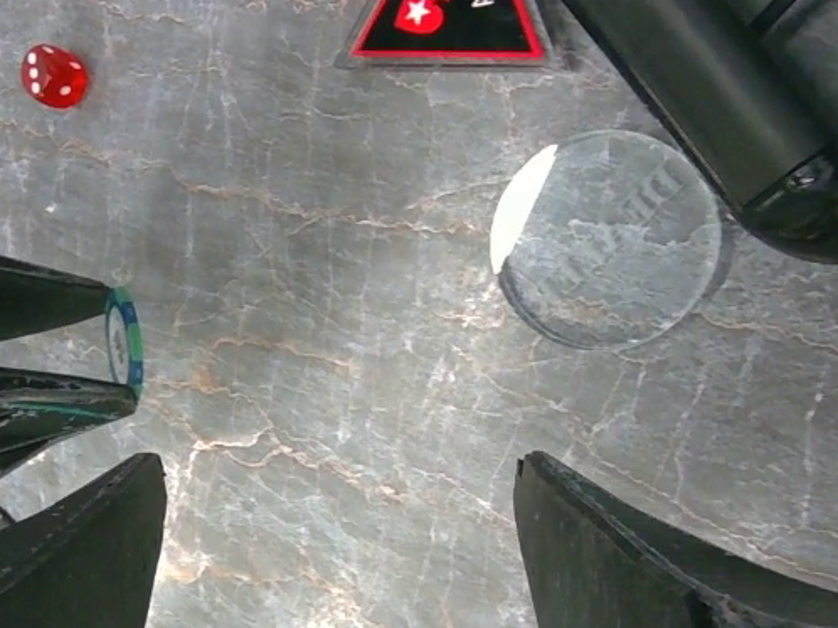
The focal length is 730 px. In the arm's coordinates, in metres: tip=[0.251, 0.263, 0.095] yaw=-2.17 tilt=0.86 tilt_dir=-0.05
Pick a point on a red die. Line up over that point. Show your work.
Red die: at (54, 73)
Going straight down, the gripper lands at: (489, 393)
Gap right in the picture ≈ -0.172 m
Gap up in the picture ≈ 0.109 m
Picture right, in the arm's axes = (cos(yaw), sin(yaw)) = (cos(-2.17), sin(-2.17)) = (-0.564, -0.826)
Picture up, in the arm's axes = (-sin(yaw), cos(yaw)) = (0.826, -0.564)
Move = gap right × picture right + gap up × picture up = -0.172 × (-0.564, -0.826) + 0.109 × (0.826, -0.564) = (0.187, 0.081) m
New position = tip + move = (0.251, 0.263) + (0.187, 0.081) = (0.438, 0.344) m
Length of the move = √(0.187² + 0.081²) = 0.204 m
Lined up before the move (within 0.02 m)? 0.204 ≥ 0.02, so no
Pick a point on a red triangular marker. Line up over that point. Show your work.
Red triangular marker: at (436, 22)
Going straight down, the gripper lands at: (489, 393)
Gap right in the picture ≈ -0.015 m
Gap up in the picture ≈ 0.106 m
Picture right, in the arm's axes = (cos(yaw), sin(yaw)) = (cos(-2.17), sin(-2.17)) = (-0.564, -0.826)
Picture up, in the arm's axes = (-sin(yaw), cos(yaw)) = (0.826, -0.564)
Move = gap right × picture right + gap up × picture up = -0.015 × (-0.564, -0.826) + 0.106 × (0.826, -0.564) = (0.096, -0.047) m
New position = tip + move = (0.251, 0.263) + (0.096, -0.047) = (0.347, 0.216) m
Length of the move = √(0.096² + (-0.047)²) = 0.107 m
Lined up before the move (within 0.02 m)? 0.107 ≥ 0.02, so no
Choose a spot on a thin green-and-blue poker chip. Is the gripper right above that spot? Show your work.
Thin green-and-blue poker chip: at (125, 330)
Going straight down, the gripper lands at: (489, 393)
Gap right in the picture ≈ -0.105 m
Gap up in the picture ≈ 0.017 m
Picture right, in the arm's axes = (cos(yaw), sin(yaw)) = (cos(-2.17), sin(-2.17)) = (-0.564, -0.826)
Picture up, in the arm's axes = (-sin(yaw), cos(yaw)) = (0.826, -0.564)
Move = gap right × picture right + gap up × picture up = -0.105 × (-0.564, -0.826) + 0.017 × (0.826, -0.564) = (0.073, 0.077) m
New position = tip + move = (0.251, 0.263) + (0.073, 0.077) = (0.324, 0.340) m
Length of the move = √(0.073² + 0.077²) = 0.106 m
Lined up (within 0.02 m)? 0.106 ≥ 0.02, so no
